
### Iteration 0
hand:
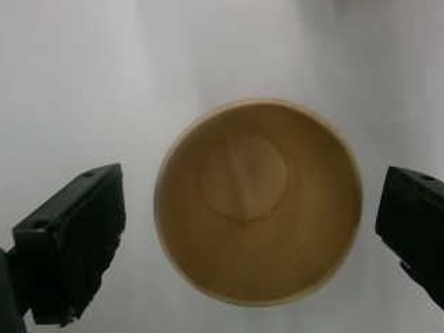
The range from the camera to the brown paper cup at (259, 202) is 18 cm.
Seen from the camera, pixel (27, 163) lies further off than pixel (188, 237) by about 6 cm.
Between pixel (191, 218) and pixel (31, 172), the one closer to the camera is pixel (191, 218).
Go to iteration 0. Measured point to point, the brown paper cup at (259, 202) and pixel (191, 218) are 5 cm apart.
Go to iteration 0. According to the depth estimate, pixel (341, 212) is 12 cm from the camera.

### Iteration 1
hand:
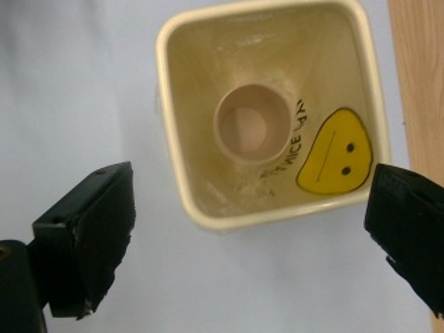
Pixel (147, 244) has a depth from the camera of 35 cm.
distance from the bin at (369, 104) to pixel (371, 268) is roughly 24 cm
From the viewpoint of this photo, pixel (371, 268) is 38 cm away.
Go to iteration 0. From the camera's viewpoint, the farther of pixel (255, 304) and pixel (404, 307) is pixel (404, 307).
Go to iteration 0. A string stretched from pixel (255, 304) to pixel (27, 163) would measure 16 cm.
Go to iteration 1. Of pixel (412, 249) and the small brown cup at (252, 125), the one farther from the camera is the small brown cup at (252, 125).
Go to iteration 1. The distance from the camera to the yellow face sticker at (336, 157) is 27 cm.
